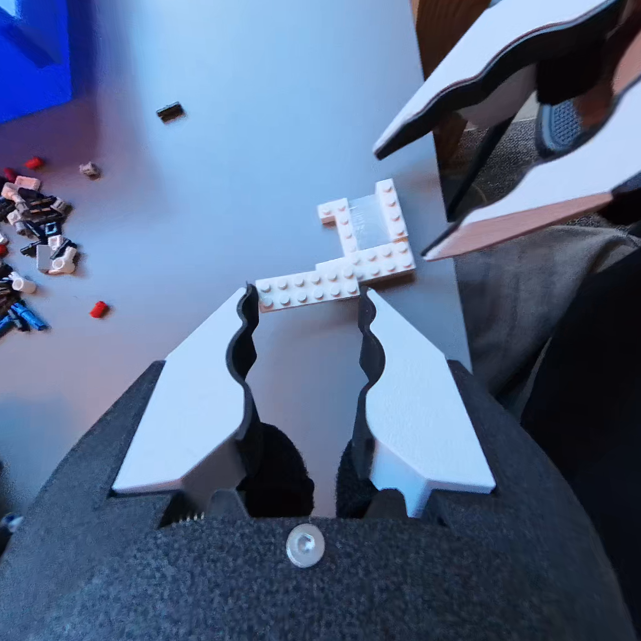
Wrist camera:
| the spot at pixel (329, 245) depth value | 176 mm |
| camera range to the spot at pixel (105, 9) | 221 mm |
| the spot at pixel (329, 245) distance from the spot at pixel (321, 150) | 58 mm |
